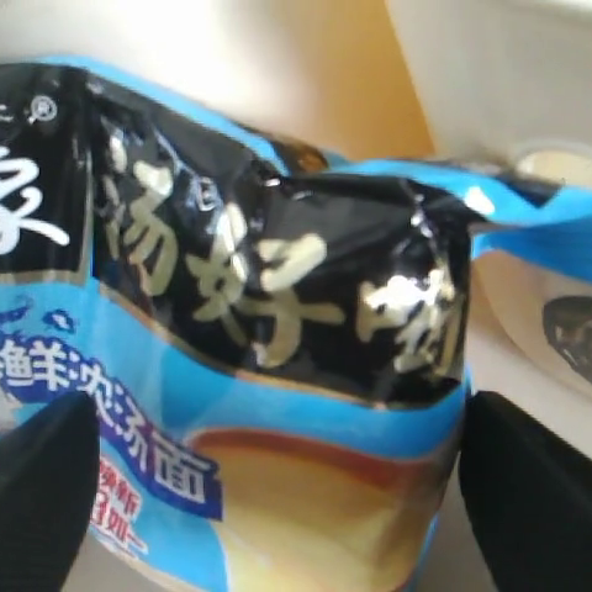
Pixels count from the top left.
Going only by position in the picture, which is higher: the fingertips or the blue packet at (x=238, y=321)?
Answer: the blue packet at (x=238, y=321)
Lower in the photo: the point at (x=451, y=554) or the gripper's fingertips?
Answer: the point at (x=451, y=554)
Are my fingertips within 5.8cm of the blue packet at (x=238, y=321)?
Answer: yes
